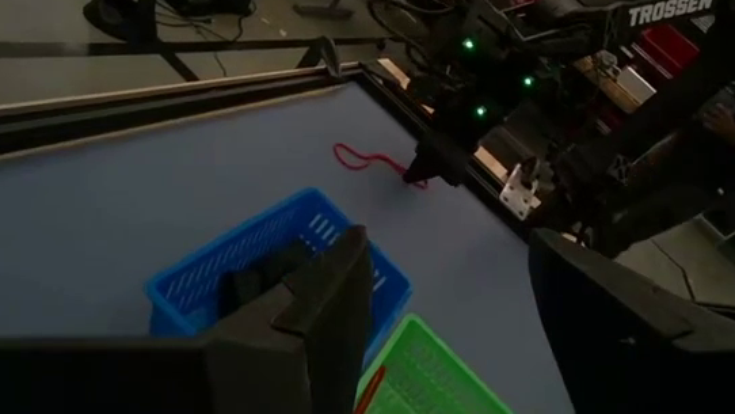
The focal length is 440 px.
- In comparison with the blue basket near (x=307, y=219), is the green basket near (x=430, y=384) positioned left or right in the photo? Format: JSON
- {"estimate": "right"}
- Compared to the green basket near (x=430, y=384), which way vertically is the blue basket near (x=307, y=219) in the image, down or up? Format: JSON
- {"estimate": "up"}
